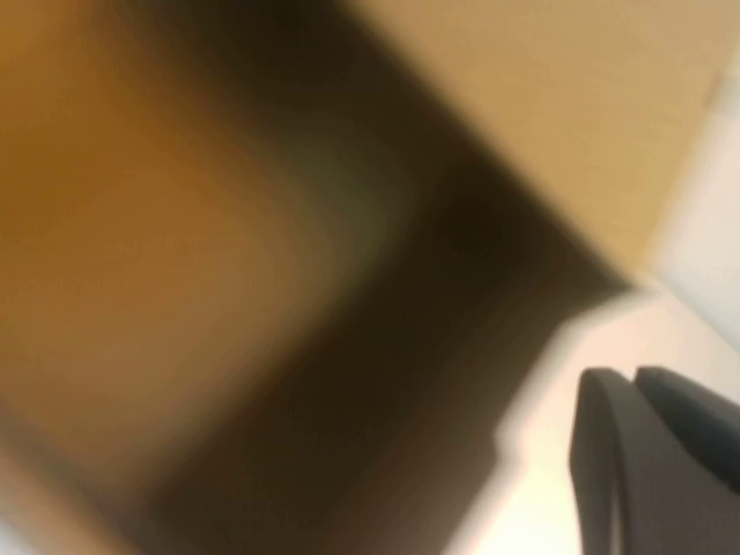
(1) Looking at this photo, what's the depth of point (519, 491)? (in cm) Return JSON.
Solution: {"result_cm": 56.5}
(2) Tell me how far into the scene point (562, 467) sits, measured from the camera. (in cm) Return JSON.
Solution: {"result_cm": 59.9}
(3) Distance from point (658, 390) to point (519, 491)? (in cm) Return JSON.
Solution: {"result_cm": 49.3}
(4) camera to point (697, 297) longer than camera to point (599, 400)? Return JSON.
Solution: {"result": true}
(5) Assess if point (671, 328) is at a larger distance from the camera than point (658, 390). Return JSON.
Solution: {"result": true}
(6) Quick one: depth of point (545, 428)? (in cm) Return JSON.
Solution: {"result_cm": 61.0}
